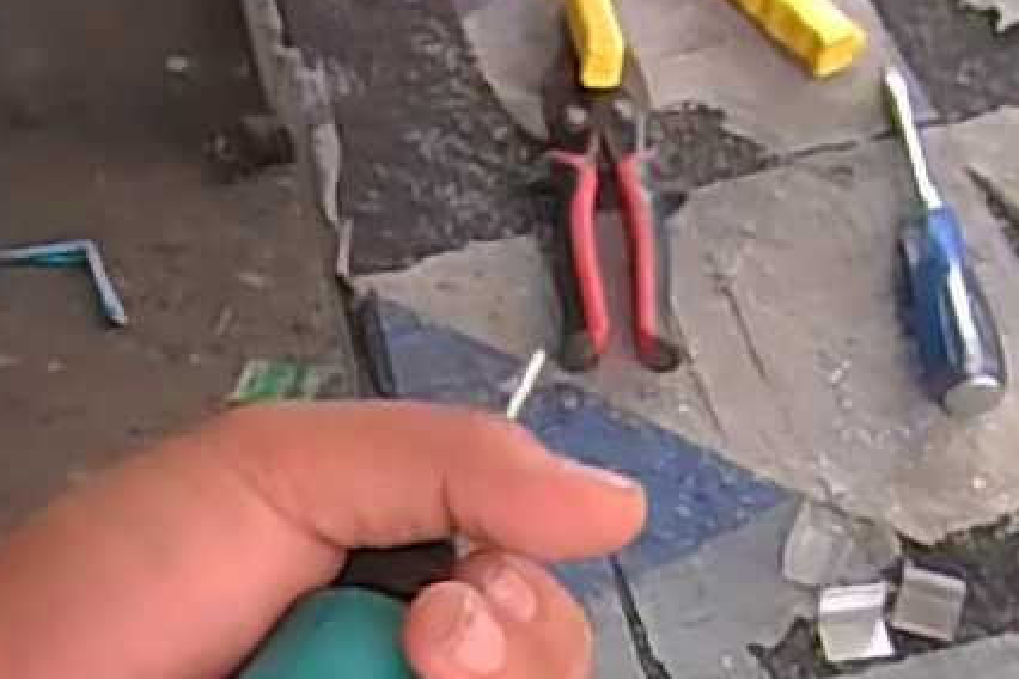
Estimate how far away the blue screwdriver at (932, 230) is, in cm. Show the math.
Edge pixels: (884, 77), (992, 408)
Physical span parallel to the image plane ≈ 14.4 cm
Span in pixels = √((992 - 884)² + (408 - 77)²) = 348 px
Focal length ≈ 1670 px
Depth = focal length · physical span / span in pixels = 1670 · 14.4 / 348 = 69.1 cm
